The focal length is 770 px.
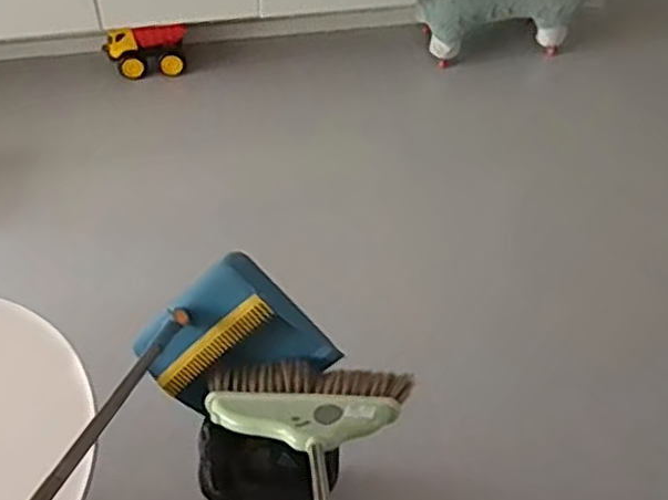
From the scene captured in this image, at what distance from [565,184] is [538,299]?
13.87 inches

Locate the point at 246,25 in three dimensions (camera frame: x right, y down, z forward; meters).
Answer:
(-0.251, -0.641, 2.199)

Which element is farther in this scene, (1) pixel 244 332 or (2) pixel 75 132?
(2) pixel 75 132

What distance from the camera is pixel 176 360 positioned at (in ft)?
3.617

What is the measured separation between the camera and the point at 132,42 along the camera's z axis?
2165mm

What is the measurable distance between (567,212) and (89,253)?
54.40 inches

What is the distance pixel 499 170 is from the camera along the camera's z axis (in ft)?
7.671

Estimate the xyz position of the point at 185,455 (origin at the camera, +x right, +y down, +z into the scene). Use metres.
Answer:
(-0.308, 0.427, 1.578)

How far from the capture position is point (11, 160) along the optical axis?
82.72 inches

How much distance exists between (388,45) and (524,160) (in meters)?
0.529

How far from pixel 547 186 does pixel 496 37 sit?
1.550 feet

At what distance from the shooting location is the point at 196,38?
220.7 centimetres

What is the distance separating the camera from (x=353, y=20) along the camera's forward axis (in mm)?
2252

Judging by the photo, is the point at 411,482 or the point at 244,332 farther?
the point at 411,482

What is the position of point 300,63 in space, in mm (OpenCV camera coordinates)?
(-101, -559, 2318)

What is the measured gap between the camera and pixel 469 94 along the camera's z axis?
2351 mm

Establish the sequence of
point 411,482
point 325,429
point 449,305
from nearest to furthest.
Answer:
point 325,429
point 411,482
point 449,305

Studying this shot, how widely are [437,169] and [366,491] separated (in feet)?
3.104

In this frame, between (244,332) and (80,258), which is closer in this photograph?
(244,332)

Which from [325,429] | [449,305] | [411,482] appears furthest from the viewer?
[449,305]

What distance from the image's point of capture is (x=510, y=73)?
2.351 metres

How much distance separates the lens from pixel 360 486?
208.0 centimetres

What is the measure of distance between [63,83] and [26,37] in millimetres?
163
